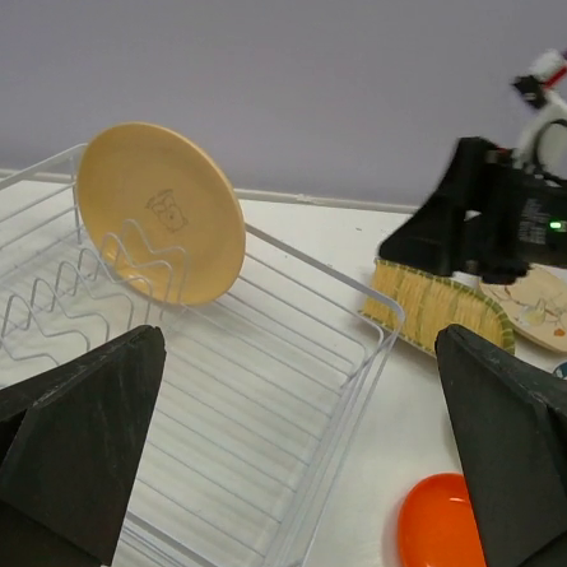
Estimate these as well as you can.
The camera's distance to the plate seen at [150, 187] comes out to 49.6 centimetres.
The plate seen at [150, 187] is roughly 19.3 centimetres across.
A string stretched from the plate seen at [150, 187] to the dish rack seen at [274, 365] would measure 22.7 centimetres.
